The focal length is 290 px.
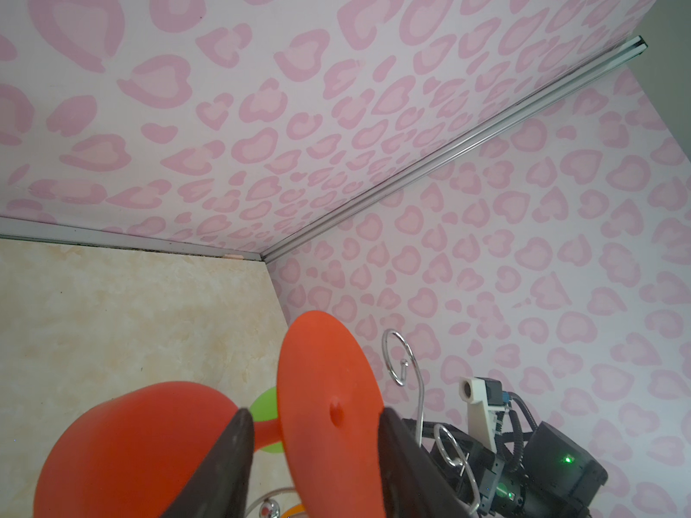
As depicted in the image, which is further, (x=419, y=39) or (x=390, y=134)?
(x=390, y=134)

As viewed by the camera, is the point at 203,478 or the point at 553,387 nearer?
the point at 203,478

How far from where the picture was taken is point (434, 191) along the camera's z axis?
2.538ft

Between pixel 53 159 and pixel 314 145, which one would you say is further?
pixel 314 145

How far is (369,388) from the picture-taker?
13.5 cm

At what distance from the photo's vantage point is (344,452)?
0.327ft

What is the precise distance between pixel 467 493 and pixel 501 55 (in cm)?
61.4

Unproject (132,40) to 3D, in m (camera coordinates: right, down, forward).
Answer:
(-0.178, -0.171, 0.223)

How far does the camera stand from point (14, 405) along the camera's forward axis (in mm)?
236

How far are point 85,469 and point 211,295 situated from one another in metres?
0.45

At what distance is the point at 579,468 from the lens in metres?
0.39

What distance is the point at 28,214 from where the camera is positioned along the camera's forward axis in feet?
1.01

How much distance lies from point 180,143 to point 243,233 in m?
0.33

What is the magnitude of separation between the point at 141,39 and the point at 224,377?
46.2 centimetres

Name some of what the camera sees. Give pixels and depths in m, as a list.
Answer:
- foot disc (327, 404): 0.103 m

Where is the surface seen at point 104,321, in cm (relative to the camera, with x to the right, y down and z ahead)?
(-31.1, 7.5, 34.0)

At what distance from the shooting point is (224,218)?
1.822 ft

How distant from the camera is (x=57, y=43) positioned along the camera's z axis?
198 mm
